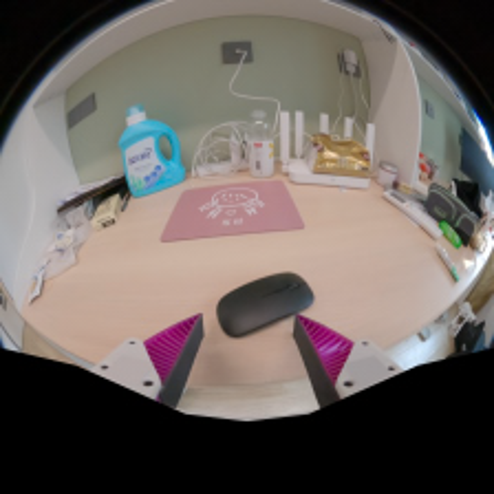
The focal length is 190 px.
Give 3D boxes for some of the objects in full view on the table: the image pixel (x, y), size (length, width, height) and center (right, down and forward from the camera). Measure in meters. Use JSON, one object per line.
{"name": "black computer mouse", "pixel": [254, 305], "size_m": [0.107, 0.048, 0.022], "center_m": [0.019, 0.064, 0.209]}

